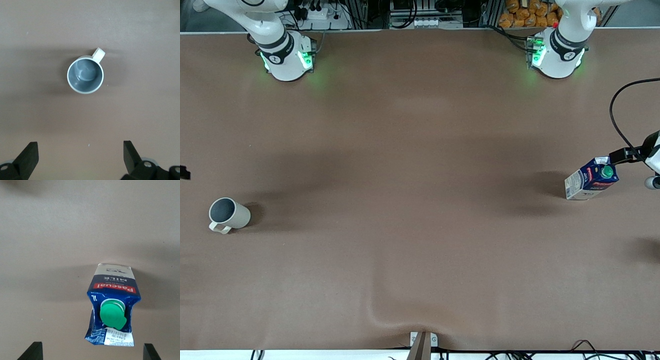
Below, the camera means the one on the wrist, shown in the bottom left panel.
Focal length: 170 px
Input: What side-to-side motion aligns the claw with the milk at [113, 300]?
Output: 2.3 cm right
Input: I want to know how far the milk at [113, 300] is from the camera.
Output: 21.7 cm
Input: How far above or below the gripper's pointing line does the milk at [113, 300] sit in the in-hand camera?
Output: 4.2 cm up
